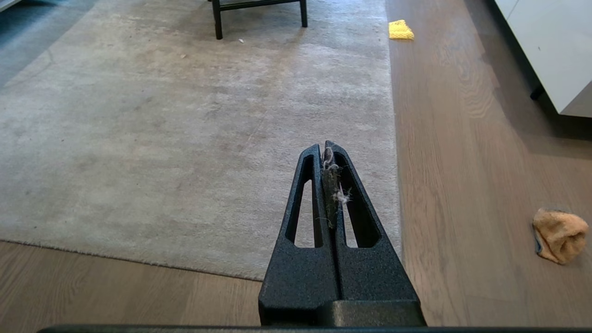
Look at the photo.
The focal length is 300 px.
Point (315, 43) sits 1310 mm from the camera.
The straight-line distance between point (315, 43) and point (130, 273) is 1112 mm.
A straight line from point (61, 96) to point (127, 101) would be 249 mm long.
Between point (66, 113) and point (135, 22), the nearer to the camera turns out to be point (66, 113).
